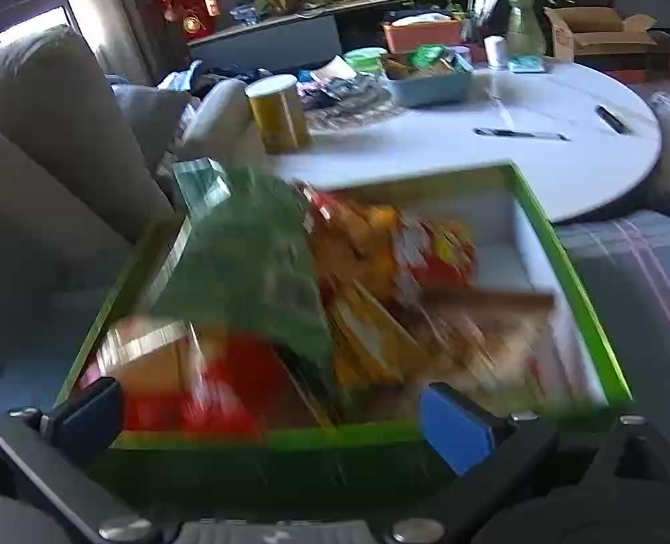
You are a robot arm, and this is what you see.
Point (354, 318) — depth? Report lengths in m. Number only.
0.24
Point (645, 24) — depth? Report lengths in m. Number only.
1.51
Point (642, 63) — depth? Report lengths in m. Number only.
1.57
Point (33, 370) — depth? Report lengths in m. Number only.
0.31
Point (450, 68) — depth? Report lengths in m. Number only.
0.75
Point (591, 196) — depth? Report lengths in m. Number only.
0.49
